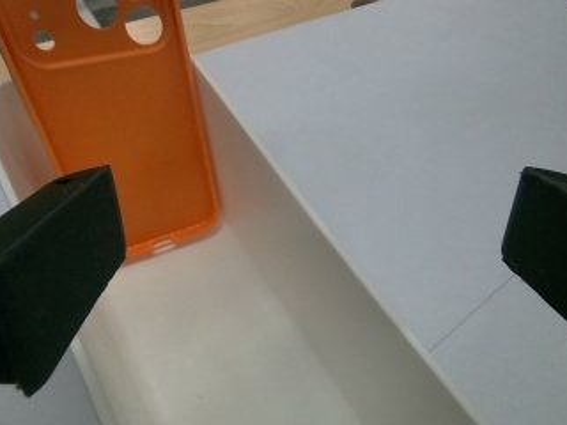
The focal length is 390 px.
Q1. Check which of the surface at (x=551, y=333) and the surface at (x=266, y=163) is farther from the camera.
A1. surface at (x=551, y=333)

Q2. How far off is the case at (x=103, y=114) from whoever took this picture, in millimeters? Number only.
A2. 187

Q3. How far does the surface at (x=521, y=78) lie from the point of view of this shot, in millimeters? Number only.
A3. 390

Q4. Estimate how far the surface at (x=520, y=394) lies from the case at (x=103, y=114) in the physical scene. Use millimeters. Number only.
A4. 272

